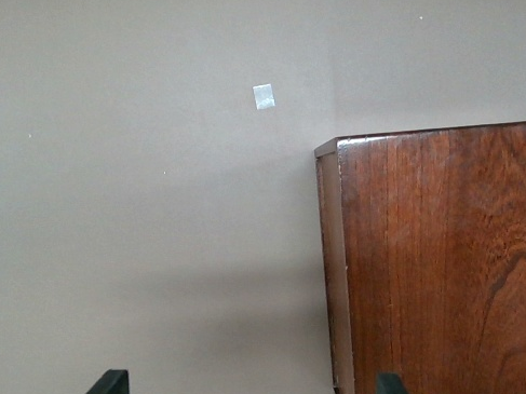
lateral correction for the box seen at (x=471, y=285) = right
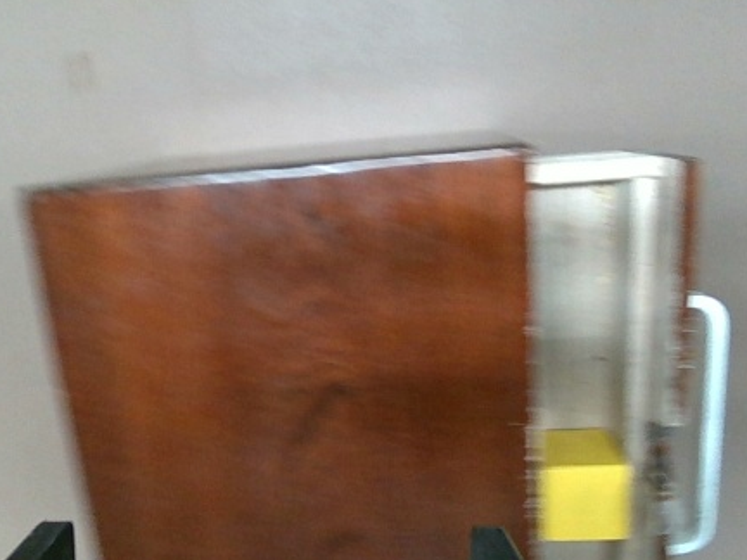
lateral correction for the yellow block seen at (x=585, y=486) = right
